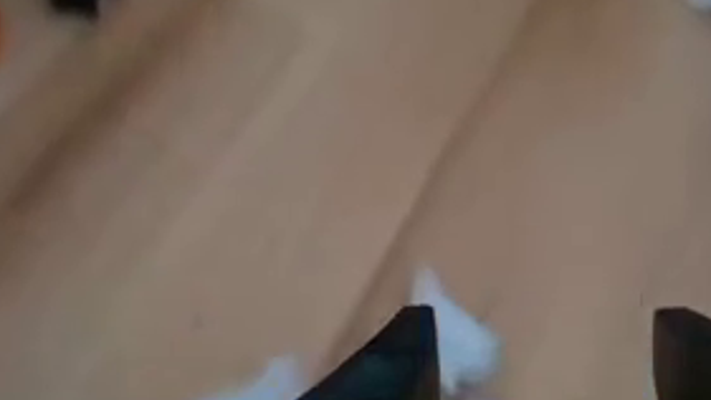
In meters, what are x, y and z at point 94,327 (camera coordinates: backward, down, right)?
(-0.188, 0.028, -0.055)

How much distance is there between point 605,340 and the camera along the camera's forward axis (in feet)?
0.717

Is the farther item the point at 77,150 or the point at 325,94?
the point at 325,94

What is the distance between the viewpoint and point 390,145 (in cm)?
22.4

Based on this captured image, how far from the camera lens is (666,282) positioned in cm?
23.1

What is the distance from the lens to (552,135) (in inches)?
9.45

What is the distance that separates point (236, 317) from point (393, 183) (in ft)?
0.179

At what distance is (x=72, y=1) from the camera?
0.212 metres

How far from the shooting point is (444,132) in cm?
23.0

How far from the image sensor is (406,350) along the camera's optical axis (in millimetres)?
87

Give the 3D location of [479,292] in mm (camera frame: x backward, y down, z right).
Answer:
(-214, 24, 33)

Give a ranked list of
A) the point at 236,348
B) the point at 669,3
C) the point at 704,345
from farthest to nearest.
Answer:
the point at 669,3, the point at 236,348, the point at 704,345

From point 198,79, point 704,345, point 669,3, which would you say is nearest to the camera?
point 704,345

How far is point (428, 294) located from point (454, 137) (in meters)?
0.047

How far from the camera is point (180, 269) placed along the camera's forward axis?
0.647ft

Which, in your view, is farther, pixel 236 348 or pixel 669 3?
pixel 669 3

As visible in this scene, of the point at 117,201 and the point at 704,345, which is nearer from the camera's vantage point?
the point at 704,345

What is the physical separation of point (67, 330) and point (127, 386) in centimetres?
1.8

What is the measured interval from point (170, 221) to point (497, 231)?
84 millimetres

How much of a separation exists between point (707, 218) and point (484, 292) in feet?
0.272

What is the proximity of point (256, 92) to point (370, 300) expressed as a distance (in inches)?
2.44

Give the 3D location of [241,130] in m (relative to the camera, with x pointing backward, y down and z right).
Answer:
(-0.215, -0.018, -0.028)

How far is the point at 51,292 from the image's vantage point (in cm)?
18.9
